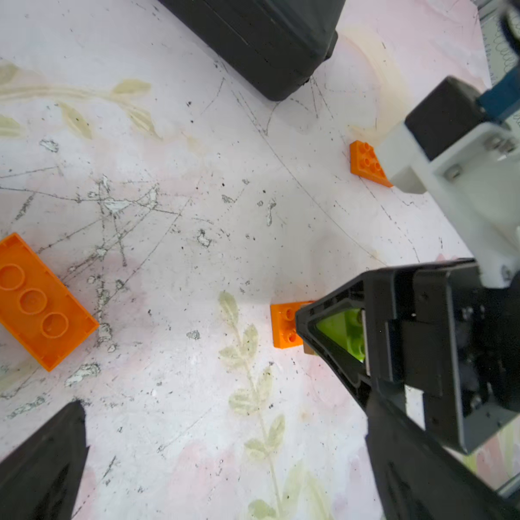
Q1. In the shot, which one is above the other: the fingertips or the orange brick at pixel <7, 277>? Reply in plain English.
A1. The orange brick at pixel <7, 277> appears above the fingertips in the shot.

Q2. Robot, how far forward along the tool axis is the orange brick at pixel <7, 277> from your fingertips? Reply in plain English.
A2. In the pointing direction, the distance still to close between the jaws and the orange brick at pixel <7, 277> is 65 millimeters.

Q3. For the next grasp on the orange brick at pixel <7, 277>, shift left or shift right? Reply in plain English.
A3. To bring the tool in line with the orange brick at pixel <7, 277>, nudge it left.

